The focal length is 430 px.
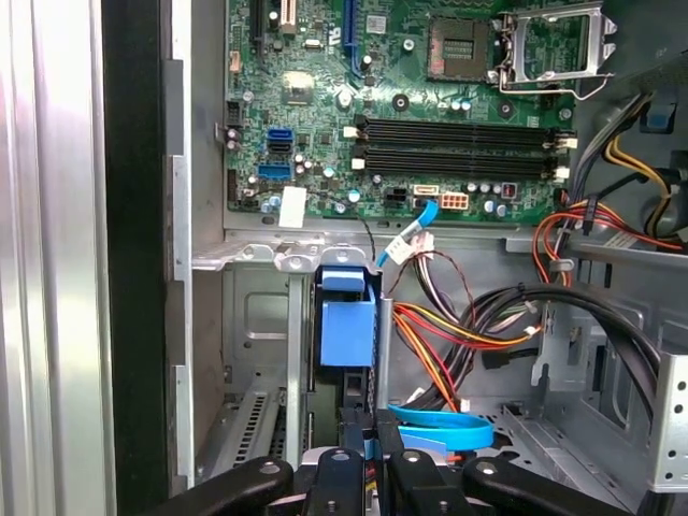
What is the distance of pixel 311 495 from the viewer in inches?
3.65

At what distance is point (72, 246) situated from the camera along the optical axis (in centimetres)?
31.6

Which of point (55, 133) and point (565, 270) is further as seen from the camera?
point (55, 133)

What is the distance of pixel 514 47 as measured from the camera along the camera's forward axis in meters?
0.290

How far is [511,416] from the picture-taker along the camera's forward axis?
12.35 inches

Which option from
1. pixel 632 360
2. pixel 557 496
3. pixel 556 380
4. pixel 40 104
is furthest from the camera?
pixel 40 104

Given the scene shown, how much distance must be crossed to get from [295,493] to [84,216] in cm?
29.2

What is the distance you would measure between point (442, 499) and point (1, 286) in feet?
1.184

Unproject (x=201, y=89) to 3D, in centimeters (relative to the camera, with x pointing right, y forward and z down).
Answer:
(-8.2, 24.3, -10.0)

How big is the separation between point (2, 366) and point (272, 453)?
0.238m

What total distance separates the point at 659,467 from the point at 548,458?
88 mm

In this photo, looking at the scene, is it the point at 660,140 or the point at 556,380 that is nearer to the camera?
the point at 556,380

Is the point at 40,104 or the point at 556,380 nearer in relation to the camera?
the point at 556,380

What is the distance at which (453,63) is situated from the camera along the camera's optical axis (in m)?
0.294

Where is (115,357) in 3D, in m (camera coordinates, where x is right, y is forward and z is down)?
(-0.082, 0.151, 0.034)

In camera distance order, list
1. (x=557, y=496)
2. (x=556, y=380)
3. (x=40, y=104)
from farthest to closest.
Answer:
1. (x=40, y=104)
2. (x=556, y=380)
3. (x=557, y=496)

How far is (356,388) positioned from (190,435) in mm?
67

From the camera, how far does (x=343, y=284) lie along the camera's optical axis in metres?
0.163

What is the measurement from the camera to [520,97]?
30.1 centimetres

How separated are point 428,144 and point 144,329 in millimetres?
223

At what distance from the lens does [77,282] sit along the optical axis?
12.59 inches

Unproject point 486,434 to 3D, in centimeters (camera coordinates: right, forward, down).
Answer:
(5.8, 17.2, 7.0)

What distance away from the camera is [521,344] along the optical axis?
0.334 m
